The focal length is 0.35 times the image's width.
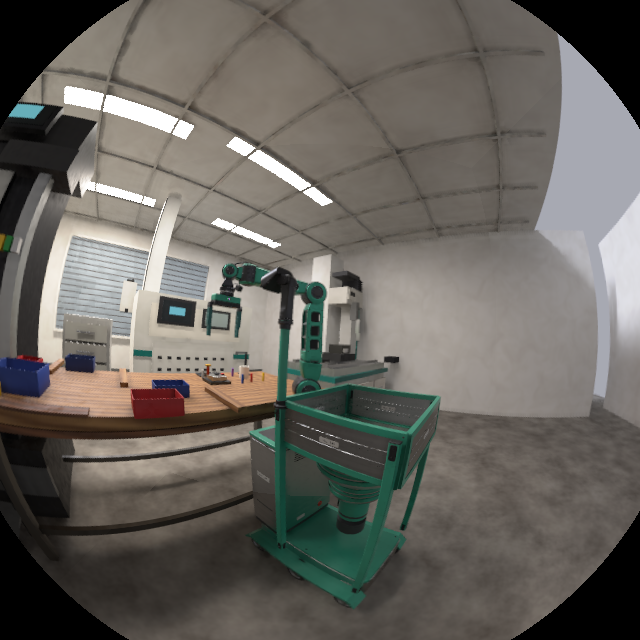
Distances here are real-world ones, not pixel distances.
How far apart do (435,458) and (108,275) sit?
652.0 centimetres

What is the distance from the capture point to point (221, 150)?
2006 mm

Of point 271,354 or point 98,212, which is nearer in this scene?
point 98,212

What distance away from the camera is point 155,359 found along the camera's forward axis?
7.662 ft

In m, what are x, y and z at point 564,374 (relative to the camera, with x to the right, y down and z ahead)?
(4.122, 0.919, 2.070)

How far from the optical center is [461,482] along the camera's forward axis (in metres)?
1.317

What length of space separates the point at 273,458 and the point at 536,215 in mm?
4603

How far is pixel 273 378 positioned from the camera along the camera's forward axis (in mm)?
1804

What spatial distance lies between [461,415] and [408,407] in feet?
10.784

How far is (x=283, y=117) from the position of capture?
1593 mm

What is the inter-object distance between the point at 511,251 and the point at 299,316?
5.216m

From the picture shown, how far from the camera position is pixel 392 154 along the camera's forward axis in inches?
78.74

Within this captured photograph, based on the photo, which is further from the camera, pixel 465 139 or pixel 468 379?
pixel 468 379

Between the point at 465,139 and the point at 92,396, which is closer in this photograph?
the point at 92,396

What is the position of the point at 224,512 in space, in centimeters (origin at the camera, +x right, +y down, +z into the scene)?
(-62.5, 126.0, 99.2)

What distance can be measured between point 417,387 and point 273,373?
4.154 metres

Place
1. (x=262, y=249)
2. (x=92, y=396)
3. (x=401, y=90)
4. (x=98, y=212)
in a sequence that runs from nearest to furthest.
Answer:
(x=92, y=396), (x=401, y=90), (x=98, y=212), (x=262, y=249)

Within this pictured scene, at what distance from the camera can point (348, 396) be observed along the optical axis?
1.062 meters

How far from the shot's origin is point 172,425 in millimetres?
713

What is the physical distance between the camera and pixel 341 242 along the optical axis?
4780 mm

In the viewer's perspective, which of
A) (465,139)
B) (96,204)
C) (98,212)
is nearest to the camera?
(465,139)

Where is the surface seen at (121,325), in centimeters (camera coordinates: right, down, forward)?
(-440.6, 12.2, 361.5)

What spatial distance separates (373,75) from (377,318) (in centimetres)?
415.0
